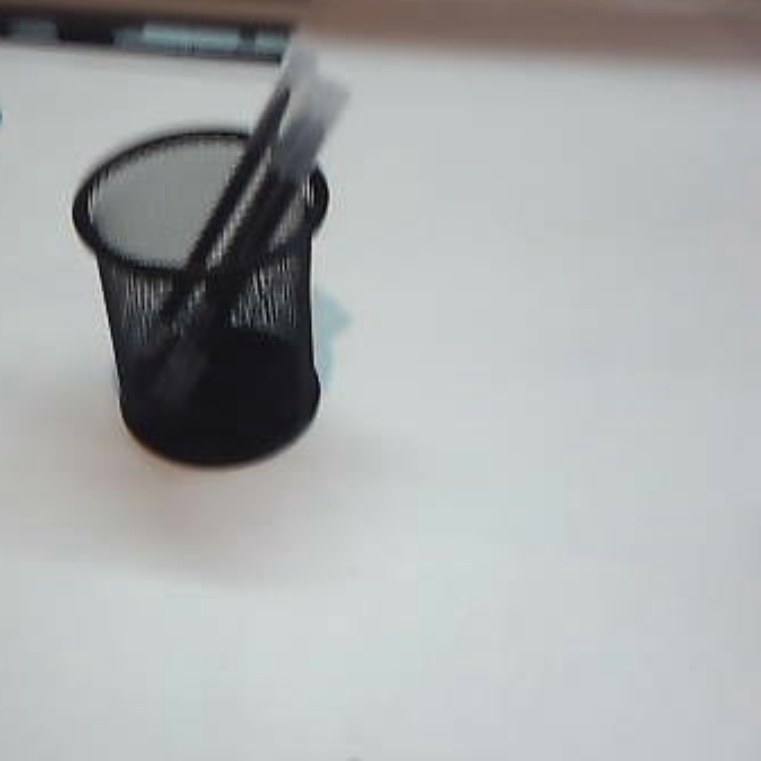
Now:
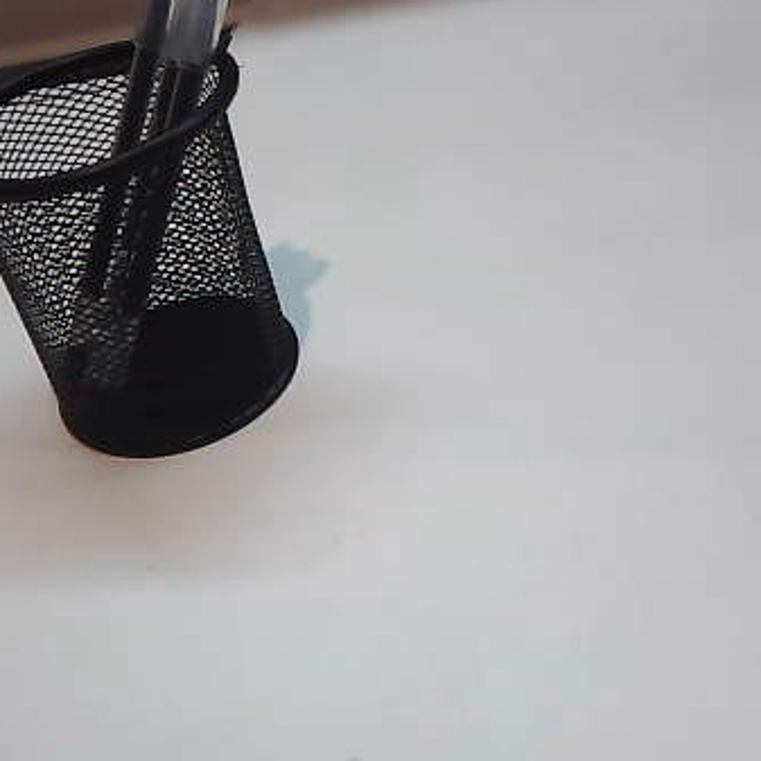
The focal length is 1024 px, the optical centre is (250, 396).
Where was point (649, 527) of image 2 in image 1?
[557, 608]
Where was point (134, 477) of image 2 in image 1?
[178, 483]
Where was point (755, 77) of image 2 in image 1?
[722, 222]
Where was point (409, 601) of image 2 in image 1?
[378, 630]
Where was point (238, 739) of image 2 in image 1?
[244, 710]
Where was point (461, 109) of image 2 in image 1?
[481, 186]
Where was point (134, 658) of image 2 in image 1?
[171, 632]
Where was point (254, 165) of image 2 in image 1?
hidden
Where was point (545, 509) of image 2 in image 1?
[487, 577]
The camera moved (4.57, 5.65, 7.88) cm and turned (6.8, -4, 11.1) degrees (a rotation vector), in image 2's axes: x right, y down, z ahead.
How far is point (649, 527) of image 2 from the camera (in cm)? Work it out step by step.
Same point in image 1: (557, 608)
Lens distortion: small
Without the rotation = (557, 608) rotated by (-6.8, 4, -11.1) degrees = (696, 670)
Disparity in y = 670 - 527 = 143 px
Pixels from centre = 670 - 396 = 274 px
Depth = (focal length * move down - pixels from centre * move ahead) / disparity = (1024 * 5.65 - 274 * 7.88) / 143 = (5785.6 - 2159.12) / 143 = 3626.48 / 143 = 25.4 cm
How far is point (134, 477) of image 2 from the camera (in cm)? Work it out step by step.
Same point in image 1: (178, 483)
Lens distortion: small
Without the rotation = (178, 483) rotated by (-6.8, 4, -11.1) degrees = (279, 612)
Disparity in x = 279 - 134 = 145 px
Pixels from centre = 279 - 250 = 29 px
Depth = (focal length * move right - pixels from centre * move ahead) / disparity = (1024 * 4.57 - 29 * 7.88) / 145 = (4679.68 - 228.52) / 145 = 4451.16 / 145 = 30.7 cm
